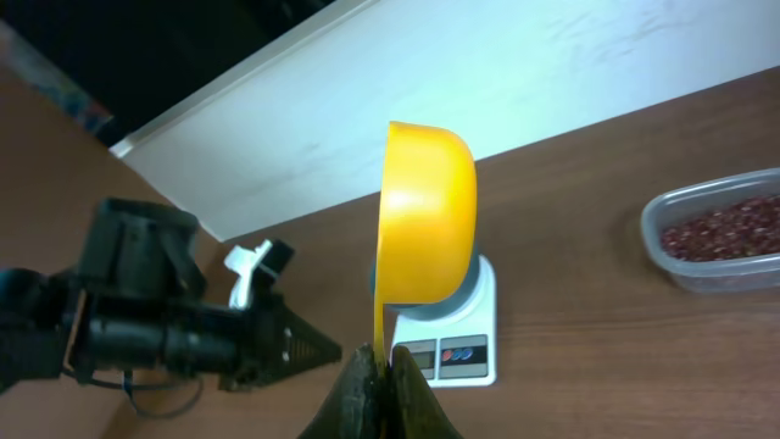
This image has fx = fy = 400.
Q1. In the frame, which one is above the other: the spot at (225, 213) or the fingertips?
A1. the spot at (225, 213)

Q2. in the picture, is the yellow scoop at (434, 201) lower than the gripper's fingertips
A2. no

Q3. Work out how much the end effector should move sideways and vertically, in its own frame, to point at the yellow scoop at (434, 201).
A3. right 0.012 meters / up 0.033 meters

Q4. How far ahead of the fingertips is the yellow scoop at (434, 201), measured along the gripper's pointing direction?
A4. 0.023 meters

